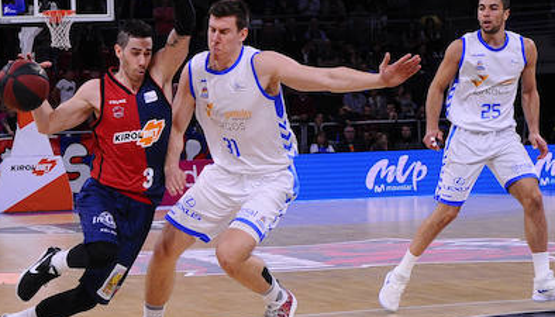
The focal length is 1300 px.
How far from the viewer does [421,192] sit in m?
24.6

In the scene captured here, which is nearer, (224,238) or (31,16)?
(224,238)

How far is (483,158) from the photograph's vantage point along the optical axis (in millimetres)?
9043

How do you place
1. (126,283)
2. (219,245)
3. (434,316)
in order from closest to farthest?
(219,245) → (434,316) → (126,283)

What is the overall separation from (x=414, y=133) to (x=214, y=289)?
53.7 ft

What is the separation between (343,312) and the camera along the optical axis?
8.74 m

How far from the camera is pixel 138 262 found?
40.8 feet

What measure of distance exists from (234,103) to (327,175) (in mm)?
16721

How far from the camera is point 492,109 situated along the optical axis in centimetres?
911

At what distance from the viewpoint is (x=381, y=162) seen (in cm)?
2428

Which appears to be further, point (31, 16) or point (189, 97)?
point (31, 16)

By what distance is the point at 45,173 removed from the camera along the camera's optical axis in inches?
846

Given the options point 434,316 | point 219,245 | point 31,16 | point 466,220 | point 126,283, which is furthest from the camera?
point 31,16

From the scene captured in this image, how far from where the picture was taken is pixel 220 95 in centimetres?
715

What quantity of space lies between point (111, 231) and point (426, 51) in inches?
845

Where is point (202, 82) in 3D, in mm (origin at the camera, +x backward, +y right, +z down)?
(-7234, -419, -423)

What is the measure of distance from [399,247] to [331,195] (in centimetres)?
994

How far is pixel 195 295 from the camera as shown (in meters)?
9.84

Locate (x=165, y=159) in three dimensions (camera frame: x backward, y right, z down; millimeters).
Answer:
(-7215, -622, 8)

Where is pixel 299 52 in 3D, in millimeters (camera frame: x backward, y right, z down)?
(-27470, 458, -2223)

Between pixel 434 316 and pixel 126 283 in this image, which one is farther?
pixel 126 283

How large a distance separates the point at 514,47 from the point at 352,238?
6.03m

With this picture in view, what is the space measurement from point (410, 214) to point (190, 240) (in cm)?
1173
